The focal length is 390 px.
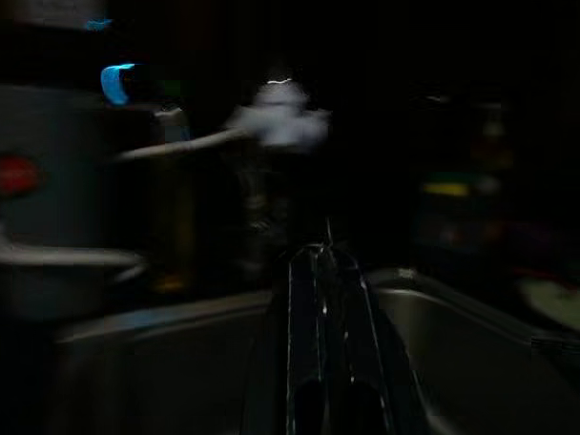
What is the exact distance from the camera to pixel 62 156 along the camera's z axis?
386 millimetres

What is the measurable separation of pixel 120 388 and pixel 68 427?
0.096m

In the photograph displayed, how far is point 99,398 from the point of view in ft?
1.333

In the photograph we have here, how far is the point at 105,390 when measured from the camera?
1.356 ft

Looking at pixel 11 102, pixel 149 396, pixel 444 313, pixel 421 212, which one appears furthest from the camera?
pixel 421 212

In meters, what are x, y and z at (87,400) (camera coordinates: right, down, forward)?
(-0.202, 0.182, 0.387)

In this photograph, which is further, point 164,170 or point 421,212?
point 421,212

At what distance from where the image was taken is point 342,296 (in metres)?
0.083

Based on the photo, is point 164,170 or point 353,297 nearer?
point 353,297

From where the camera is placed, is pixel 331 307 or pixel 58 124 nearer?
pixel 331 307

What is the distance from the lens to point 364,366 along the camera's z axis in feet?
0.226

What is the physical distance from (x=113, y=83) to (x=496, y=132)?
674 millimetres

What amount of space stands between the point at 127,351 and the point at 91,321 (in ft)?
0.183

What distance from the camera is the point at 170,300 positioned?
497 millimetres

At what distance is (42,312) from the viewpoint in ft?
1.350

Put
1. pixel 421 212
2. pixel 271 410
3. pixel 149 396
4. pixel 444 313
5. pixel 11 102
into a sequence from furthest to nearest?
pixel 421 212 → pixel 444 313 → pixel 149 396 → pixel 11 102 → pixel 271 410

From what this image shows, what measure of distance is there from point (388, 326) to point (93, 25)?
1.779 ft

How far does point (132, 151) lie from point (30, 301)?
197 mm

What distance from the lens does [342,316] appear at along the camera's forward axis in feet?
0.257

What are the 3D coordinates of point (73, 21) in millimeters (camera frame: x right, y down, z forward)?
(-262, -238, 468)

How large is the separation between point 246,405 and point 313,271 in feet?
0.115

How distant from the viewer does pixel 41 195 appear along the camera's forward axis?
0.383 m

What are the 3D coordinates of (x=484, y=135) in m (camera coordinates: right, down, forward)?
(0.376, -0.159, 0.752)
